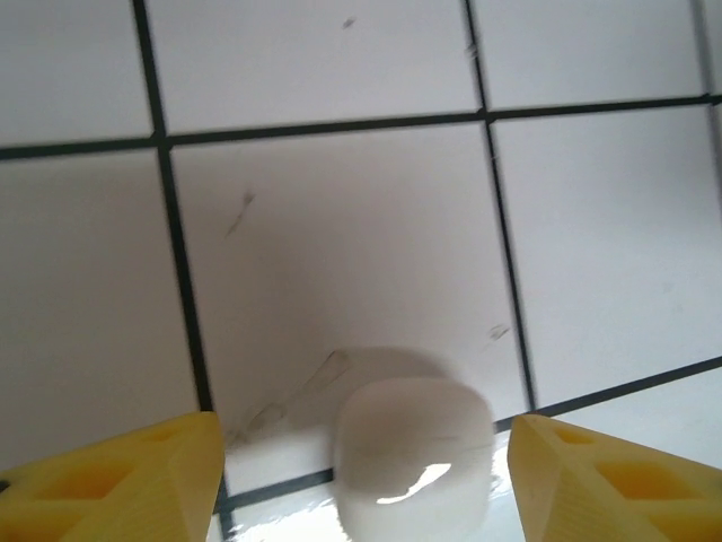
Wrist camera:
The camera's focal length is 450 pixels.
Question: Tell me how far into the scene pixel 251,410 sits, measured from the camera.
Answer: Close to 12.4 centimetres.

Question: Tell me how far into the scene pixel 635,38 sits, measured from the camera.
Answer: Close to 16.3 centimetres.

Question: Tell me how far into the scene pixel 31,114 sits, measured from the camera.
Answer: Close to 11.2 centimetres.

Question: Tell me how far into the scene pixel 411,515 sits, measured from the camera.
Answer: Close to 13.5 centimetres.

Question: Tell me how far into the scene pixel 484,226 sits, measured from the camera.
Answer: Close to 14.5 centimetres.

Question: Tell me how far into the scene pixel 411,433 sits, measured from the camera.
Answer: Close to 13.6 centimetres.

